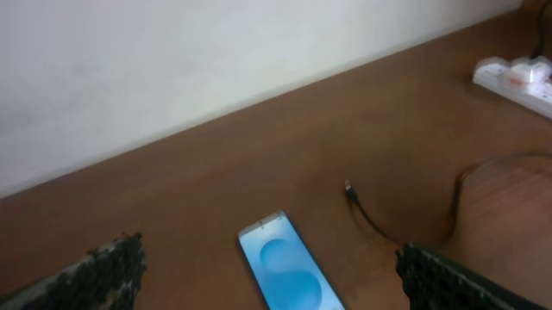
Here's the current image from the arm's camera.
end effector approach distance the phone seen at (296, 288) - 0.15 metres
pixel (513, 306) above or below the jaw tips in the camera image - below
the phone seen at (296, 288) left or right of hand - right
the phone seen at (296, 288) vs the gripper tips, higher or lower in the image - lower
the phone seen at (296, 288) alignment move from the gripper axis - 0.02 metres to the right / 0.21 metres down
